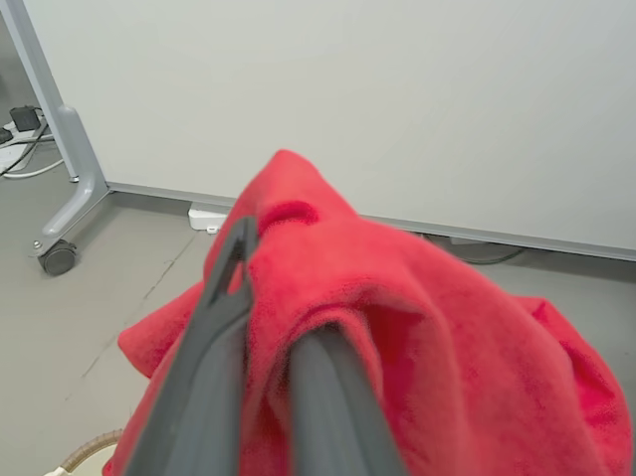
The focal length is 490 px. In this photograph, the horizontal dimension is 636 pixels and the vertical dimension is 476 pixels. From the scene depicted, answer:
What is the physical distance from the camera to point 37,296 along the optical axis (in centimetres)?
78.9

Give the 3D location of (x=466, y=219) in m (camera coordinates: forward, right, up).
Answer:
(0.725, 0.212, 0.028)

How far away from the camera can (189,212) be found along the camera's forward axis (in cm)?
88.7

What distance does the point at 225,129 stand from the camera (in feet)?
2.420

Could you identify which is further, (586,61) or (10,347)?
(10,347)

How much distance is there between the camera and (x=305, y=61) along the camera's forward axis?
0.627 meters

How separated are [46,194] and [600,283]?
1.063 metres

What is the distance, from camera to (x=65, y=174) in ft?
3.523

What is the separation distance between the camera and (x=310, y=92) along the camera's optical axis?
65.5 centimetres

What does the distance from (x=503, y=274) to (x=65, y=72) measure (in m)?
0.772

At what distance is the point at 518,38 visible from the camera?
542 millimetres

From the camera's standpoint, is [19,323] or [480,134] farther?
[19,323]

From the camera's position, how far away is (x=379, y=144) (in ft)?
2.234

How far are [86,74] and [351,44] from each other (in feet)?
1.456

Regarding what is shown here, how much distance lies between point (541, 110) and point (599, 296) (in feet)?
1.004

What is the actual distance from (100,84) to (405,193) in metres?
0.515

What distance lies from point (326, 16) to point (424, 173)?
252 millimetres

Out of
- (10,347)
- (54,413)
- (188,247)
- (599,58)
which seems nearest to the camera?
(599,58)

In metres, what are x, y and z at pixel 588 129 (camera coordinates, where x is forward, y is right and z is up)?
(0.590, 0.316, 0.128)

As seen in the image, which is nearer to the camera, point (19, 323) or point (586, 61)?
point (586, 61)

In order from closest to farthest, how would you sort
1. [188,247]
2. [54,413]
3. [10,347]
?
1. [54,413]
2. [10,347]
3. [188,247]

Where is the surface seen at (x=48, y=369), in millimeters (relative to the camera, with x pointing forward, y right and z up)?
(682, -393, -192)

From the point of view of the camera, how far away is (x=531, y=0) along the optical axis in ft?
1.685
